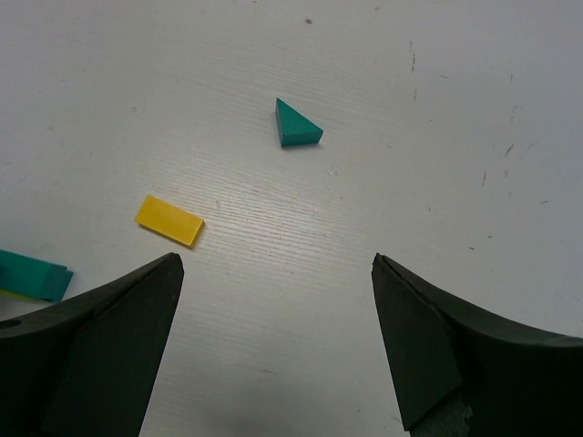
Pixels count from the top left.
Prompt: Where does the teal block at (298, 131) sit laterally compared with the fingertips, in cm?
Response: right 1.1 centimetres

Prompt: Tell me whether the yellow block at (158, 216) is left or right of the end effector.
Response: left

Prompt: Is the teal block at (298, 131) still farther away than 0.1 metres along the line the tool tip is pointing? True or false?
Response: true

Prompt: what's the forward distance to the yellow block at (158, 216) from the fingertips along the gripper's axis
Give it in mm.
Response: 103 millimetres

